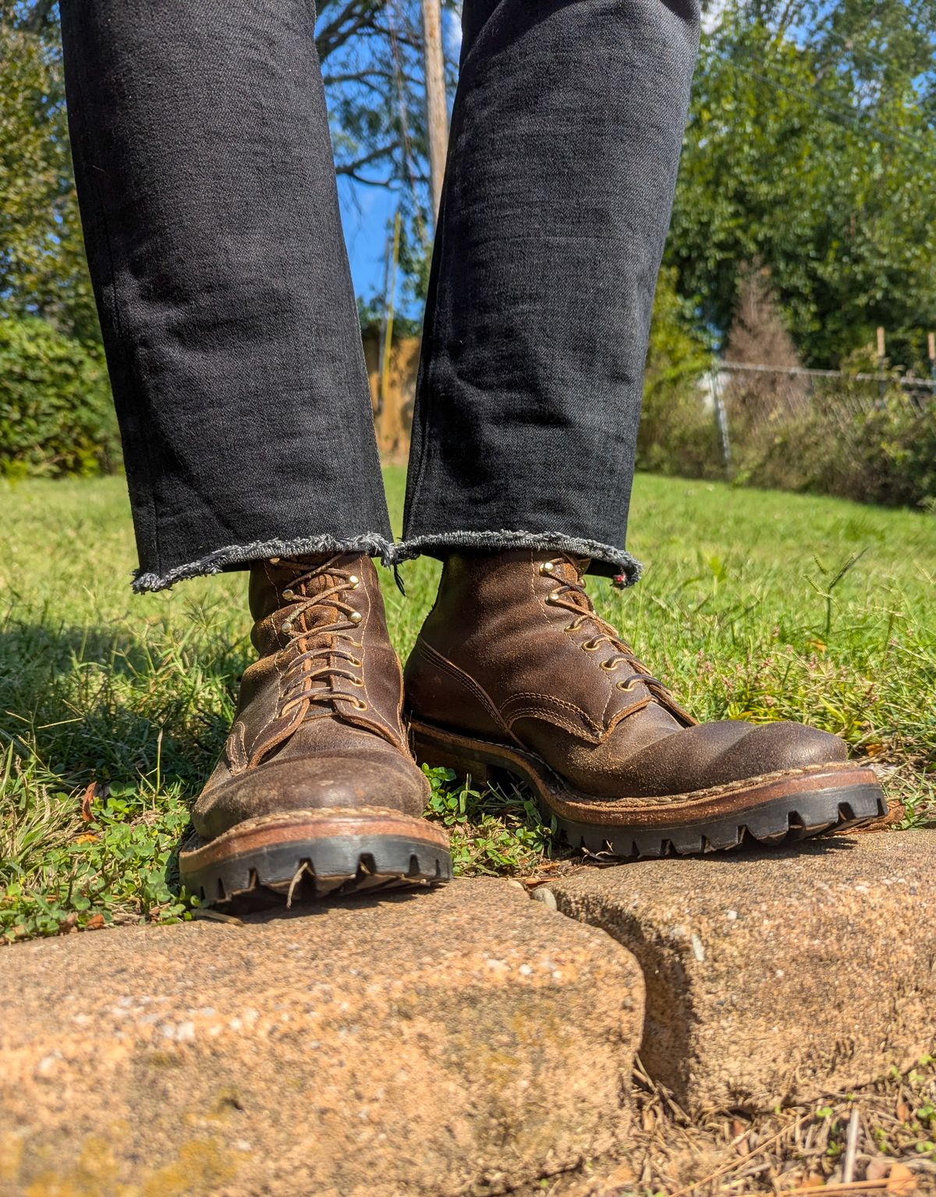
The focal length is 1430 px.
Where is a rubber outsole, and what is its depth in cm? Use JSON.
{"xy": [691, 813], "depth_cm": 77.8}
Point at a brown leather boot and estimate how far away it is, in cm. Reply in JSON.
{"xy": [607, 723], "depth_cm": 82.6}
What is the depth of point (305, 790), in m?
0.708
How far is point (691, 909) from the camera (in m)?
0.726
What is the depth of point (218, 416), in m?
0.780
